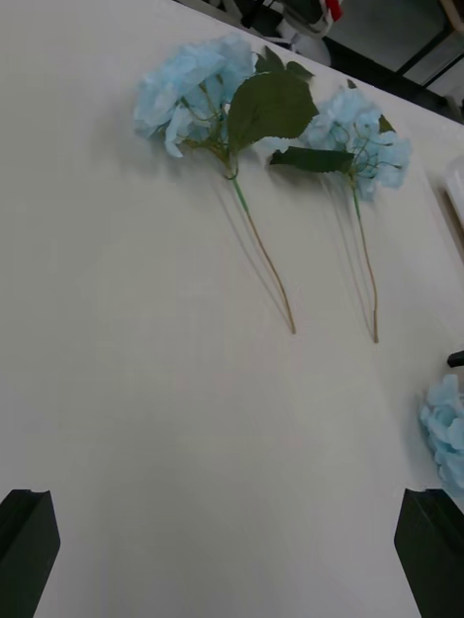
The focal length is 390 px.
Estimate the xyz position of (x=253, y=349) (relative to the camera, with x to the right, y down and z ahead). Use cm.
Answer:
(2.0, 3.7, 35.6)

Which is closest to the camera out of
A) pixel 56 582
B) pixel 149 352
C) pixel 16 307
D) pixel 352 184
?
pixel 56 582

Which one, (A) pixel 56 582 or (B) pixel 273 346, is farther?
(B) pixel 273 346

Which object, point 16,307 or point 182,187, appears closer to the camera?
point 16,307

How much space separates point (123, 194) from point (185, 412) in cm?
19.0

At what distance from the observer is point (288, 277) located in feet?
1.362

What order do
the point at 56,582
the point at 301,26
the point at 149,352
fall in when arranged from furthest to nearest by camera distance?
the point at 301,26, the point at 149,352, the point at 56,582

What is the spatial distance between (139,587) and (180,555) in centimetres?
3.2

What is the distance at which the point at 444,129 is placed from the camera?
89.8 centimetres

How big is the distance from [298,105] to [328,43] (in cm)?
270.9

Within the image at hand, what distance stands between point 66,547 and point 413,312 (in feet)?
1.604

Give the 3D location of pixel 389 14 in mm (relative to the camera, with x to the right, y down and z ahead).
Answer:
(990, -1861, 2418)

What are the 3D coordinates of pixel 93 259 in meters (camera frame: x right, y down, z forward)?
(-0.106, -0.038, 0.296)

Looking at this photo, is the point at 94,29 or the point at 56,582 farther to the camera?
the point at 94,29

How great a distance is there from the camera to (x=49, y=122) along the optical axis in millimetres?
312

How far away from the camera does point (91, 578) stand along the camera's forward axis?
0.749 ft

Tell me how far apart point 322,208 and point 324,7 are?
4.192 ft

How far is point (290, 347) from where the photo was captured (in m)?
0.383

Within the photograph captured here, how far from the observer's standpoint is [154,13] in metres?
0.434

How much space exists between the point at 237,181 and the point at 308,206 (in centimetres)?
10.6

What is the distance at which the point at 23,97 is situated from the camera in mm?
306

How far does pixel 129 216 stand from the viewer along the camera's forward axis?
327 mm

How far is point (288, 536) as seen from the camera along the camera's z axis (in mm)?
313
